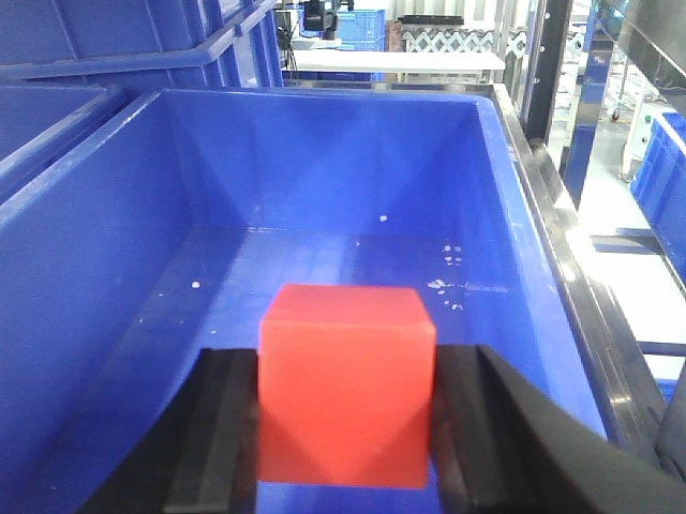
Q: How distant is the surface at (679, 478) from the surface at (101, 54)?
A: Somewhere around 619 millimetres.
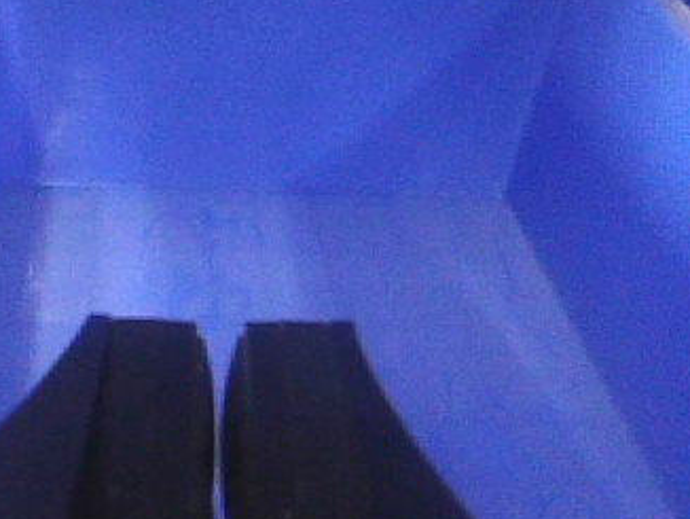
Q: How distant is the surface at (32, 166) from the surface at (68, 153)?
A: Somewhere around 22 millimetres.
